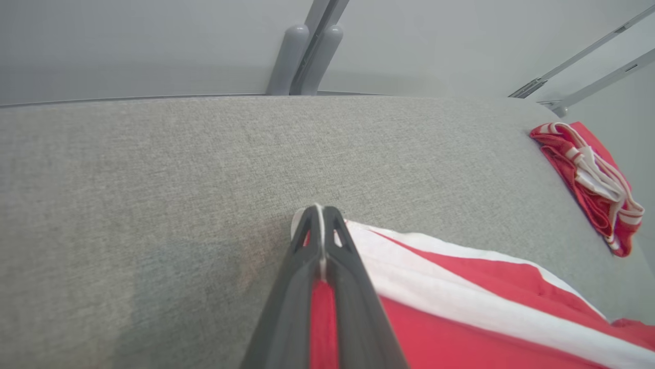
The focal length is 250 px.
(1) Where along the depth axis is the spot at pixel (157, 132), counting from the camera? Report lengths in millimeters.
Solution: Roughly 134 millimeters.
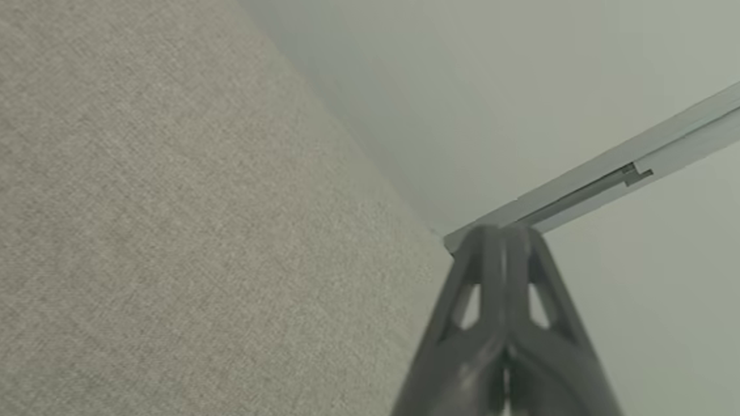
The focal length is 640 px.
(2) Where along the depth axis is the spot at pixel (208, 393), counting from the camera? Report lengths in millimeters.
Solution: Roughly 221 millimeters.
